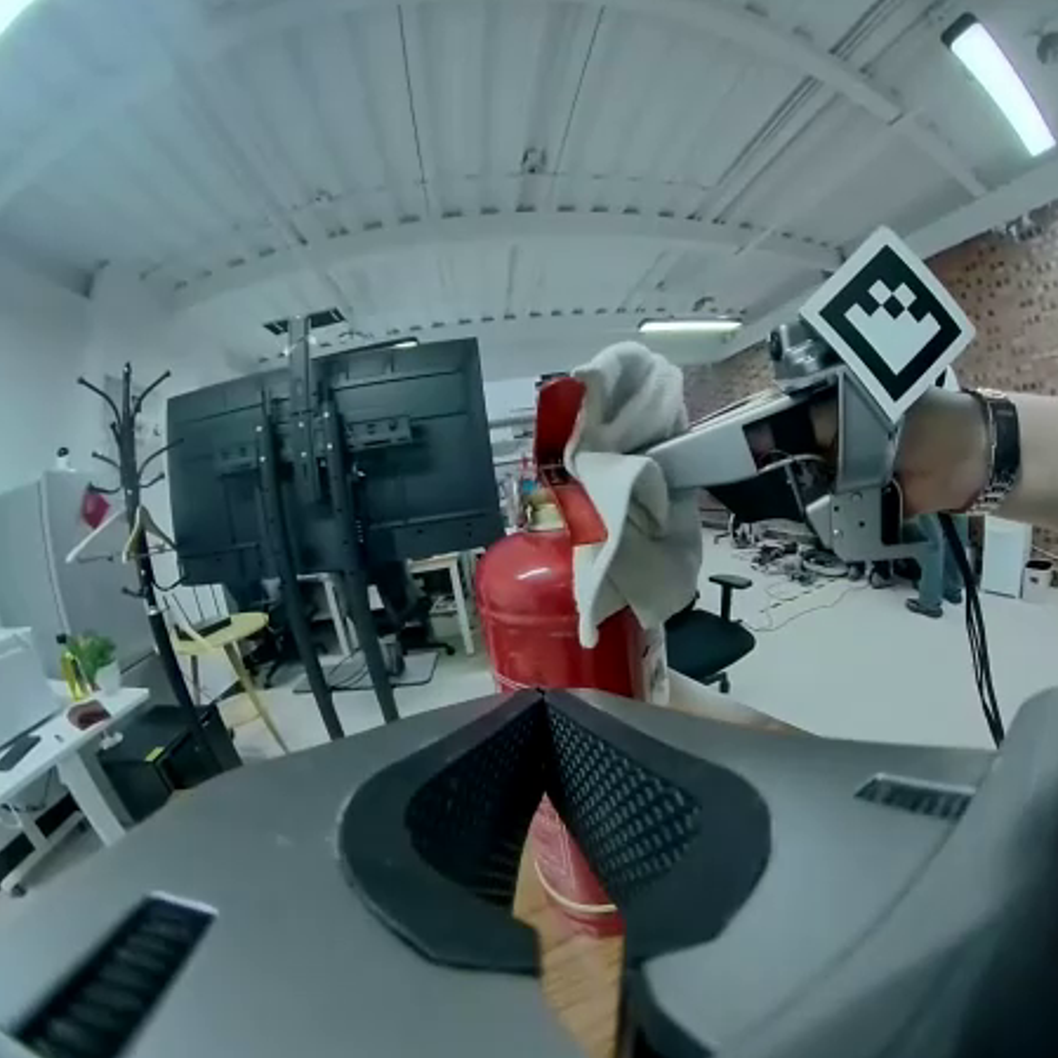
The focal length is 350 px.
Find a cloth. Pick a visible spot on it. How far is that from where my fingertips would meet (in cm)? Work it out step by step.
Where the fingertips would meet: at (564, 665), depth ~ 11.0 cm
Cloth: at (649, 561), depth ~ 19.5 cm
Forward = object depth - fingertip depth = 19.5 - 11.0 = 8.5 cm
Right of the fingertips ~ 5.4 cm
Down from the fingertips ~ -1.9 cm
Straight-line distance = sqrt(forward**2 + right**2 + down**2) = sqrt(8.5**2 + 5.4**2 + (-1.9)**2) = 10.2 cm
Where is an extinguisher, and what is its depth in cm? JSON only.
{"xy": [529, 609], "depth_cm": 19.5}
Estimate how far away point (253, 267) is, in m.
1.753
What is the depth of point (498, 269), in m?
2.645
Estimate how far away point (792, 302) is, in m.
3.201
